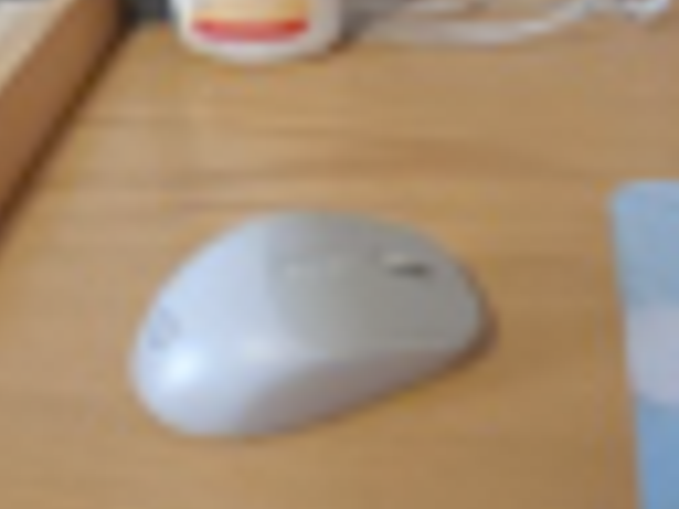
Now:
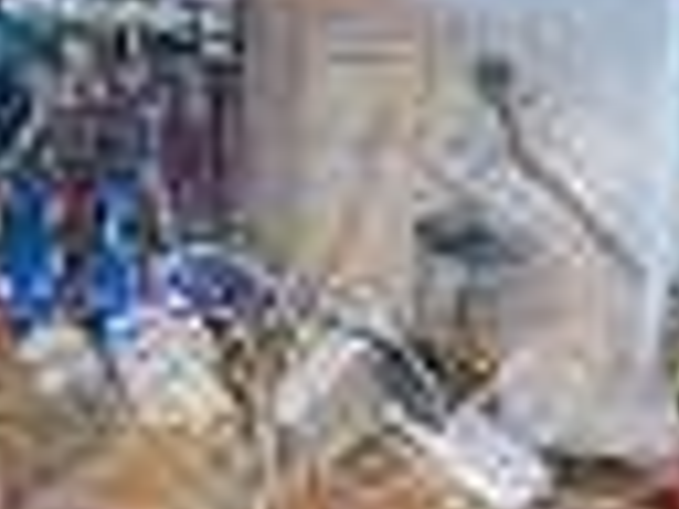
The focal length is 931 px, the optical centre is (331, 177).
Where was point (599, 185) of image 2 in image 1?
out of view
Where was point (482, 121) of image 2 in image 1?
out of view
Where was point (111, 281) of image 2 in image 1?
out of view
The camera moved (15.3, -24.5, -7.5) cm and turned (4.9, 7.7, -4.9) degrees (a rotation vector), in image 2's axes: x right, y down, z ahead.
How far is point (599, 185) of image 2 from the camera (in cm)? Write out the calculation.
In image 1: out of view, so can't triangulate
Estimated depth ≈ 67.5 cm
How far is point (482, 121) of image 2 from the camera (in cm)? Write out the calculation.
In image 1: out of view, so can't triangulate
Estimated depth ≈ 65.2 cm
